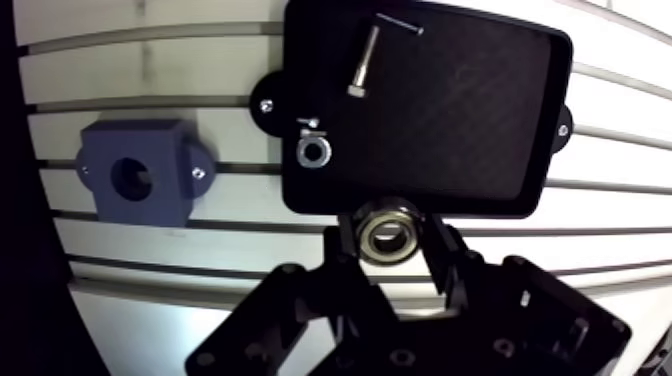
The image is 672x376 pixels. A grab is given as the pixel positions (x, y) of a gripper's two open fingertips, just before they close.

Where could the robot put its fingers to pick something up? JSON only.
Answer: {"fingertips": [[341, 53], [385, 65]]}

